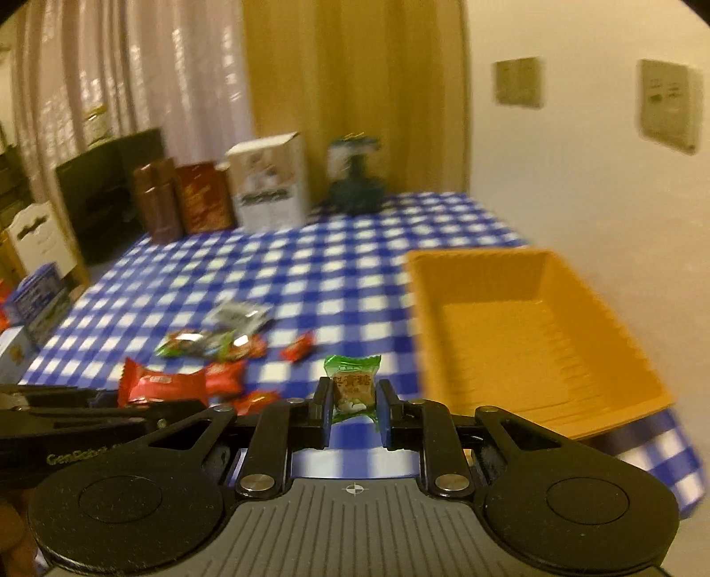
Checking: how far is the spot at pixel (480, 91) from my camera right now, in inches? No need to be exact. 23 inches
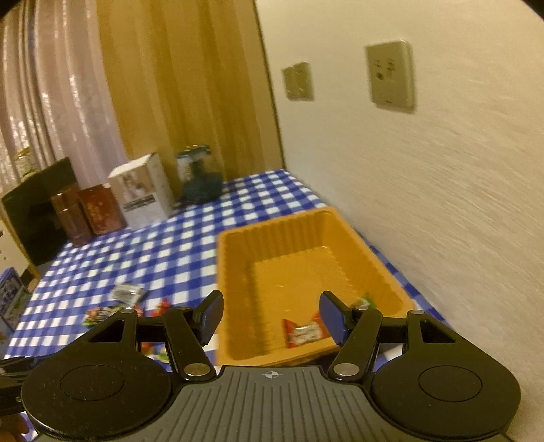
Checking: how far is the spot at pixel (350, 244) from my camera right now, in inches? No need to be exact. 15 inches
